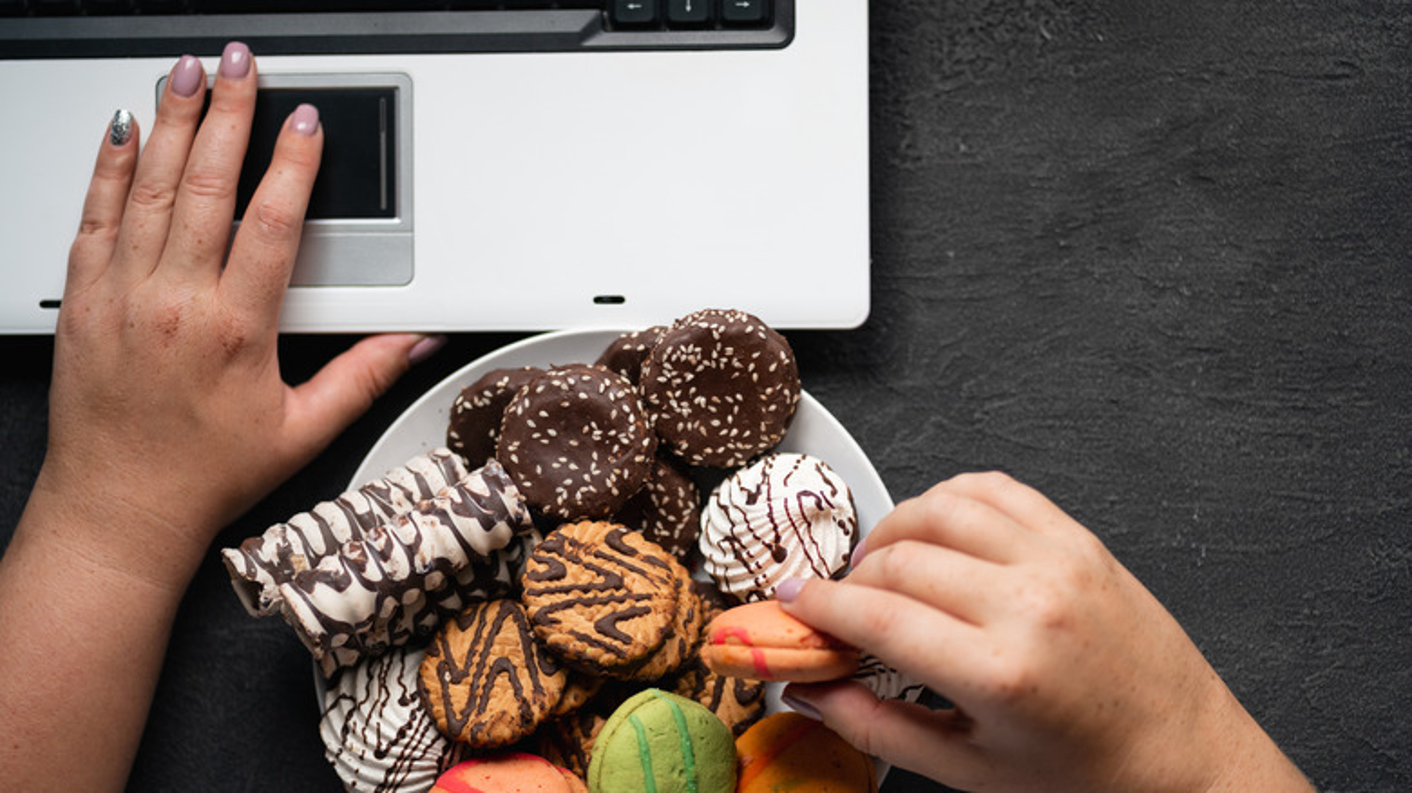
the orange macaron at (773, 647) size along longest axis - 4.4cm
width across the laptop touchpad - 7.6cm
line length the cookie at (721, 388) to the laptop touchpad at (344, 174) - 15.4cm
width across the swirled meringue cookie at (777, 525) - 5.5cm
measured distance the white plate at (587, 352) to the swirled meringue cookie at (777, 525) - 9.2cm
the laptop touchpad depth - 50.2cm
